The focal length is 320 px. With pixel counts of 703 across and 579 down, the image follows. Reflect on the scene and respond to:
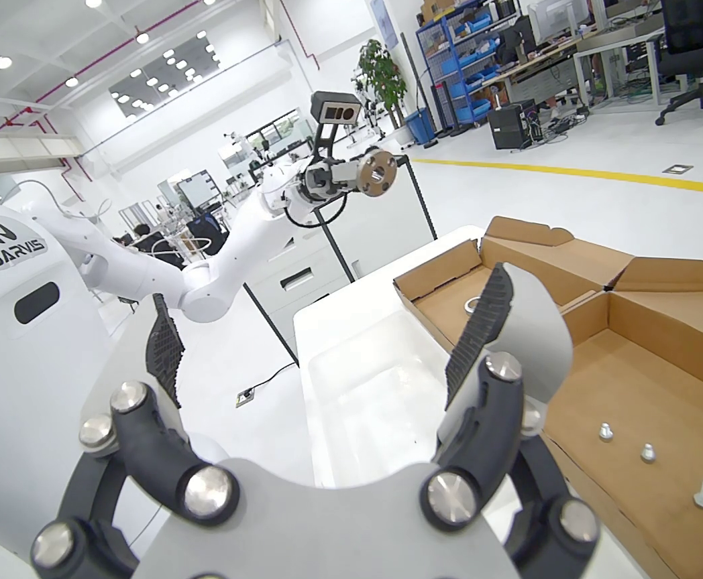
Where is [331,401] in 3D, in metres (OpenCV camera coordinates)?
(-0.043, 0.210, 0.607)

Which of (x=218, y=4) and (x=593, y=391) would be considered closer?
(x=593, y=391)

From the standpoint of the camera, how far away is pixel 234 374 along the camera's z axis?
2.31m

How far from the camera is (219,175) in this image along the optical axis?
20.470 ft

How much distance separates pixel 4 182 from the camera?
4927 mm

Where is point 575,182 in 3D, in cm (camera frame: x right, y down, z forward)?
(164.4, -78.9, 236.7)

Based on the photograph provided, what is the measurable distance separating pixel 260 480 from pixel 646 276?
1.980 feet

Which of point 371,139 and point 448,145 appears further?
point 371,139

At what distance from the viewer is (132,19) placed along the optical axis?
4.93 metres

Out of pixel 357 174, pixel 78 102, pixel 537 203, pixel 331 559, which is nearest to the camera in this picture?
pixel 331 559

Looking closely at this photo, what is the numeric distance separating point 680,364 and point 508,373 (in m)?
0.49

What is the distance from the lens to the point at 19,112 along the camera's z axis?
16.537ft

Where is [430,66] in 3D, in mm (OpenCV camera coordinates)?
(1143, -3321, 4624)

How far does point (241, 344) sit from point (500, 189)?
2.62 m

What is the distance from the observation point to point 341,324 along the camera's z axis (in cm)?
82.7

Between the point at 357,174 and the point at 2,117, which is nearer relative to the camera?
the point at 357,174

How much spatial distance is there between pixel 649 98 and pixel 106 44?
8.00 metres

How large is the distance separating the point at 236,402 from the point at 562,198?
261.2 centimetres

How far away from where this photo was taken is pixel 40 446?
0.932 feet

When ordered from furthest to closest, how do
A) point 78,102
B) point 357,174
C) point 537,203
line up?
point 78,102 > point 537,203 > point 357,174

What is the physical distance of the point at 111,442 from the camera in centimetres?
6.9

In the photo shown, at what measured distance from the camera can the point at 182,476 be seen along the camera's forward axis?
60 mm

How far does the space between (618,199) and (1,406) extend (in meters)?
2.68
